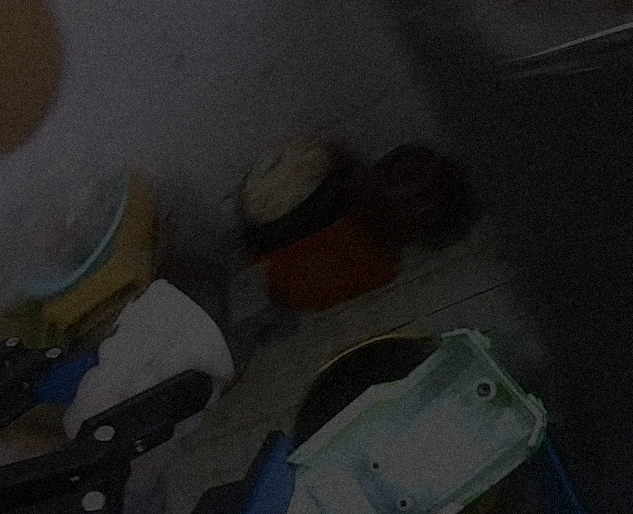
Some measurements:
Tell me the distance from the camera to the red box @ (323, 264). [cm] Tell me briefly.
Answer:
Close to 108 centimeters.
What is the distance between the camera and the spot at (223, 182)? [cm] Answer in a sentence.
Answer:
The depth is 121 centimeters.
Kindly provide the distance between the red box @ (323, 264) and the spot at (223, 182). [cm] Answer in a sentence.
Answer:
That's roughly 35 centimeters.
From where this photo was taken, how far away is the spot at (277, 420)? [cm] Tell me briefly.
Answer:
Roughly 113 centimeters.
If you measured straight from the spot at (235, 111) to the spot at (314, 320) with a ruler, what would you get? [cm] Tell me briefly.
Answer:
roughly 54 centimeters
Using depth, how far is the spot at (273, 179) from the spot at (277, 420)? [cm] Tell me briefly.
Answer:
About 55 centimeters apart.
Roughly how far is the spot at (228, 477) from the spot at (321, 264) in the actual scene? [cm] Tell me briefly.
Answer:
Roughly 56 centimeters.
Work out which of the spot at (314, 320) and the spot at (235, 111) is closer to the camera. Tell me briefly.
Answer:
The spot at (235, 111), it seems.
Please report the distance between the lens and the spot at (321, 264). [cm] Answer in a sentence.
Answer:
The camera is 108 centimeters from the spot at (321, 264).
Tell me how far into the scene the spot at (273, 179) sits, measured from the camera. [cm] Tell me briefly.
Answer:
Roughly 102 centimeters from the viewpoint.
